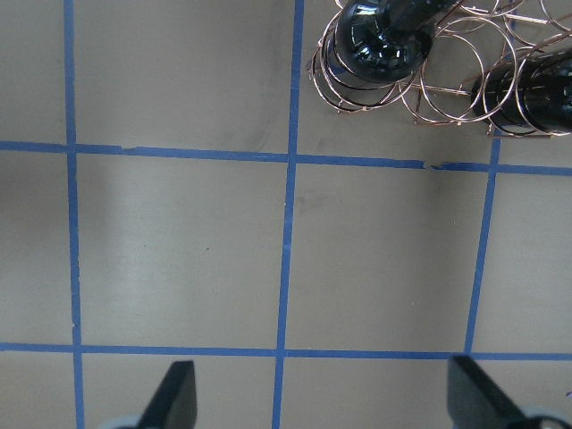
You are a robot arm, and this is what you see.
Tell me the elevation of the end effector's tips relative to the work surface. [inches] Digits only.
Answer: 12.8
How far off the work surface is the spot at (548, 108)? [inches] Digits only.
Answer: 5.5
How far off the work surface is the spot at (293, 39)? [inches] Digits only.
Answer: 0.0
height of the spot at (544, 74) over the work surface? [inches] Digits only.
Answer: 5.2
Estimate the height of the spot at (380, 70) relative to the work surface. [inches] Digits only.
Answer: 6.5
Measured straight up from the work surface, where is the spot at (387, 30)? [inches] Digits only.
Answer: 7.5
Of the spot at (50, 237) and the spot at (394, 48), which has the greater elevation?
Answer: spot at (394, 48)
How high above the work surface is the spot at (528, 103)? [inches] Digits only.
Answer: 4.7
